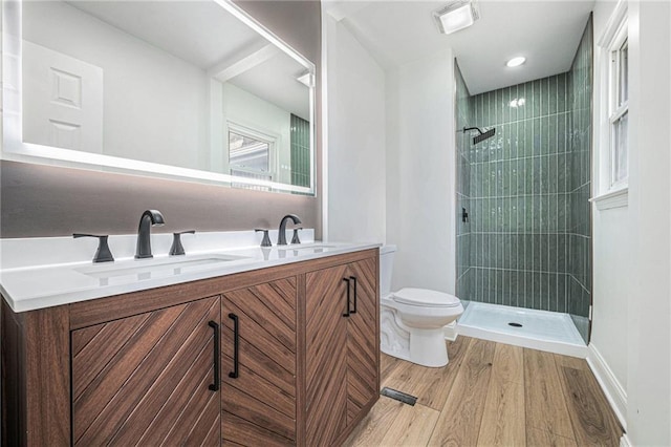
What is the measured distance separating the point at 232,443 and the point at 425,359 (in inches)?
63.0

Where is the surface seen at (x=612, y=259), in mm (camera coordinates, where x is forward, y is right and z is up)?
(1654, 1572, -205)

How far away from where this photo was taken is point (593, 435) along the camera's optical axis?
1366mm

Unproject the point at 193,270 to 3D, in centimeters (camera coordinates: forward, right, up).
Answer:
(75, -36, -12)

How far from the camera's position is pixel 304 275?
108cm

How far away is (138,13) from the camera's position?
1146 mm

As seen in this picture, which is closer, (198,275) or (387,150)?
(198,275)

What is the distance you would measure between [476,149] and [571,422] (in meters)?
2.76

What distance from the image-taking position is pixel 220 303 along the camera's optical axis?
78 cm

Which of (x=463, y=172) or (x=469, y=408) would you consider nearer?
(x=469, y=408)

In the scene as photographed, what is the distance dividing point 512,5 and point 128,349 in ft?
9.23

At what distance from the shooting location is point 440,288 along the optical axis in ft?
8.49

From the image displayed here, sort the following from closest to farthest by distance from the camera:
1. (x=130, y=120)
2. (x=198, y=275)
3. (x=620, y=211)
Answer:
(x=198, y=275)
(x=130, y=120)
(x=620, y=211)

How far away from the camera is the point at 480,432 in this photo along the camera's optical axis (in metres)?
1.39

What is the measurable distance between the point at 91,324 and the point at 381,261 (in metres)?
1.83

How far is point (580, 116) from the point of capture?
2.45 metres

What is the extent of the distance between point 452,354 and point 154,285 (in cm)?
224

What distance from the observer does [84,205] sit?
38.7 inches

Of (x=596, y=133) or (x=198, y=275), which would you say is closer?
(x=198, y=275)

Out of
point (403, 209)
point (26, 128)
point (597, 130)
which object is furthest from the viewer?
point (403, 209)

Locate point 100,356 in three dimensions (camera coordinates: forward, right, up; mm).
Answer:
(565, -456, -257)

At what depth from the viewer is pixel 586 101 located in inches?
89.4

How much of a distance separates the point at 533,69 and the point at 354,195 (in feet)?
7.49
